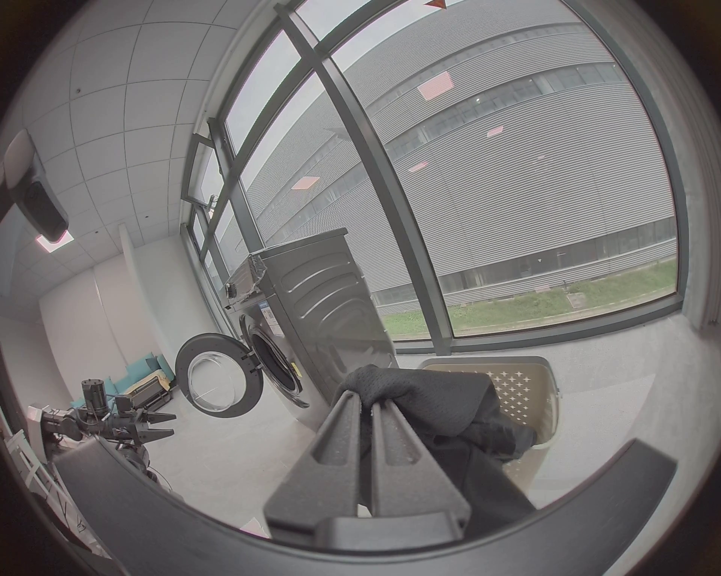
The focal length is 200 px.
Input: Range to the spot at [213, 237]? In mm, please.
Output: The spot at [213, 237] lies at roughly 2642 millimeters from the camera.
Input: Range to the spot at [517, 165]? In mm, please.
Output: The spot at [517, 165] lies at roughly 590 millimeters from the camera.
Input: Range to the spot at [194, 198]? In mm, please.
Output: The spot at [194, 198] lies at roughly 2340 millimeters from the camera.
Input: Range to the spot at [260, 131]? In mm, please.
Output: The spot at [260, 131] lies at roughly 1219 millimeters from the camera.
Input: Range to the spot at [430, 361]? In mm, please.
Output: The spot at [430, 361] lies at roughly 544 millimeters from the camera.
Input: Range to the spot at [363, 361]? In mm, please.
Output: The spot at [363, 361] lies at roughly 675 millimeters from the camera.
